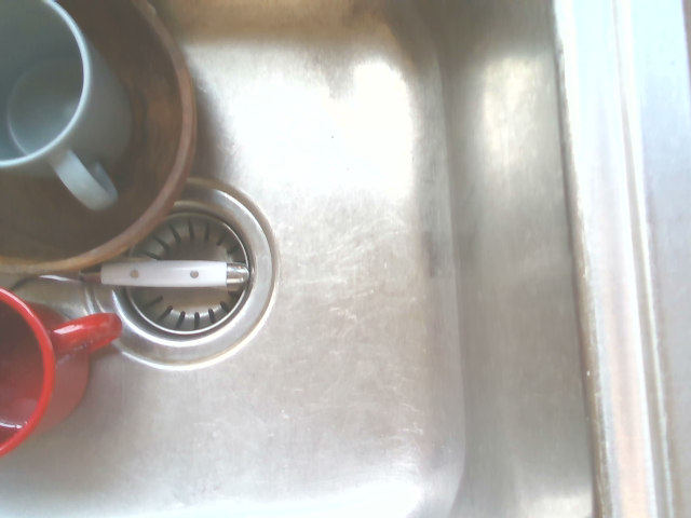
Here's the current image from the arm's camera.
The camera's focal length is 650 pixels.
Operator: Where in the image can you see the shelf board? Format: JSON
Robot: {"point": null}
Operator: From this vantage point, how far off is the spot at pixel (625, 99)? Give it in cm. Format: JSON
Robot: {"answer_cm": 20.5}
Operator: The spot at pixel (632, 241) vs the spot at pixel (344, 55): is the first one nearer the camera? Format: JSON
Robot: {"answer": true}
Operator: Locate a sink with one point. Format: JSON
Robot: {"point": [356, 270]}
